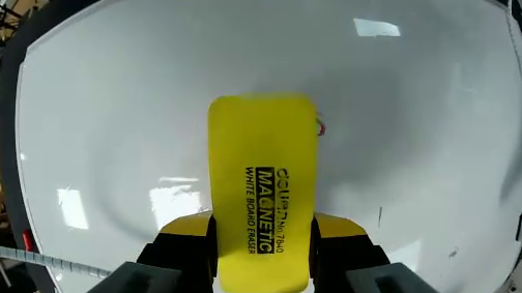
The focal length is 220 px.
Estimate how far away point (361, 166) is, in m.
0.152
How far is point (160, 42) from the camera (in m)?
0.162
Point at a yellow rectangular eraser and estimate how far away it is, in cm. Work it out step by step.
Pixel: (263, 136)
Edges: (211, 194), (314, 194)
Apparent size = 314 - 211 = 103 px
Physical size: about 4.4 cm
Distance = focal length * physical size / apparent size = 220 * 4.4 / 103 = 9.4 cm
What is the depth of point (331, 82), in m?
0.156
